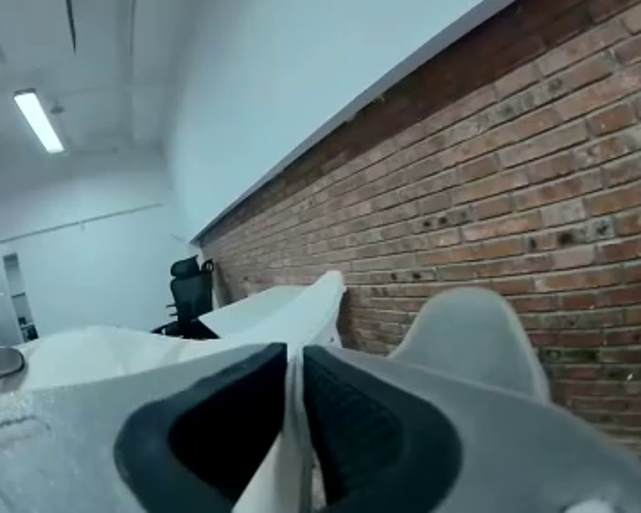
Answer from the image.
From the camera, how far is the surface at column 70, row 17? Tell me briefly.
Maybe 88.3 centimetres.

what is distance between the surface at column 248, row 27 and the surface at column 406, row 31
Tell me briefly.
They're about 96.5 centimetres apart.

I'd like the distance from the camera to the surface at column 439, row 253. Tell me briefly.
The depth is 91.0 centimetres.

